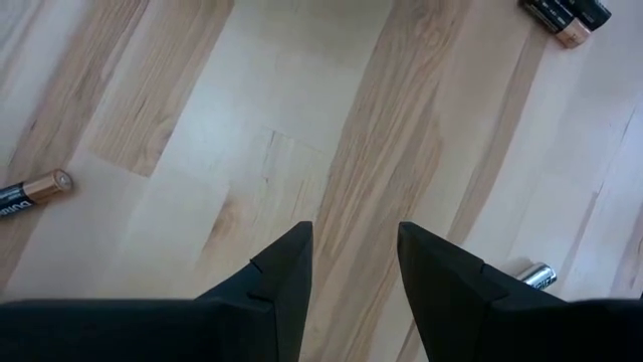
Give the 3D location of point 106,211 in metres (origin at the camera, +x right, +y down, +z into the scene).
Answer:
(-0.122, 0.015, 0.182)

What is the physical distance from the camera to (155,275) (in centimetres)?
18.4

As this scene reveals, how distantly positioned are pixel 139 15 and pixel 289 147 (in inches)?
4.51

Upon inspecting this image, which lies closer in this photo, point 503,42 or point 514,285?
point 514,285

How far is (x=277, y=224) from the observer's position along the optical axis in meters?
0.191

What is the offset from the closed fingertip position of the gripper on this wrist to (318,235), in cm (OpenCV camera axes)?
(-1.3, 1.1, 8.4)

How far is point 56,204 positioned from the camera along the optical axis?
0.179 meters

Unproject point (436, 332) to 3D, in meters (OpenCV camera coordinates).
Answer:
(0.026, 0.034, 0.075)

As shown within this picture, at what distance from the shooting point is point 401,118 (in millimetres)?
200

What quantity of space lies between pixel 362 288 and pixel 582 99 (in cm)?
18.9

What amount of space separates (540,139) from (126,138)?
0.253m

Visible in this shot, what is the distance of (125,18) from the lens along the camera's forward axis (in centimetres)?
18.5

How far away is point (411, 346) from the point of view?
0.197m

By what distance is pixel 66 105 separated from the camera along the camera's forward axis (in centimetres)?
18.0

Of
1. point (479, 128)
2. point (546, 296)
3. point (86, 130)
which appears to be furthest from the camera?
point (479, 128)

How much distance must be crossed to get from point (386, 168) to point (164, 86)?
138mm

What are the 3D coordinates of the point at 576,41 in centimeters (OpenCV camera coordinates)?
(15.9, -9.0, 20.3)

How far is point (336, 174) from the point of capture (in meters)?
0.195

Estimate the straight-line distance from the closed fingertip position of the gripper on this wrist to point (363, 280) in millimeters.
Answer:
95

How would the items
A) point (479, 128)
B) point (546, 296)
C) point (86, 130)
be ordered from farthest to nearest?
point (479, 128), point (86, 130), point (546, 296)

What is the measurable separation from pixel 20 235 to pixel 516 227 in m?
0.291

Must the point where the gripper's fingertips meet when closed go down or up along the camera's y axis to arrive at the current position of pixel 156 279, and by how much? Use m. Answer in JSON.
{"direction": "down", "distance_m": 0.035}

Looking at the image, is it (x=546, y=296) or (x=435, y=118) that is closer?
(x=546, y=296)

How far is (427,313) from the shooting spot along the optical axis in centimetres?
8.0

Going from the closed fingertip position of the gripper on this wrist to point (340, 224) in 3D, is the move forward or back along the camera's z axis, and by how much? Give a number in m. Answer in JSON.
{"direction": "forward", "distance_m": 0.085}

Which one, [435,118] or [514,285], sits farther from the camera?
[435,118]

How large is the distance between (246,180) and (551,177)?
0.193 meters
